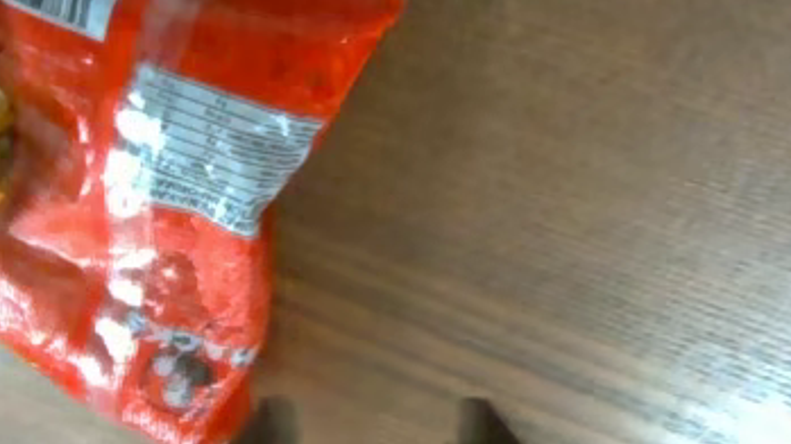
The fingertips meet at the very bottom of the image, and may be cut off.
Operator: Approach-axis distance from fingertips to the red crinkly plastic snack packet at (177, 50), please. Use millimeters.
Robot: about 79 mm
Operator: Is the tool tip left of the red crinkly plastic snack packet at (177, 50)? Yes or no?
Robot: no
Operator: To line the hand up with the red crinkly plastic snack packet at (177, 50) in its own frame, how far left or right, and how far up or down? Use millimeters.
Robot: left 41 mm / up 28 mm
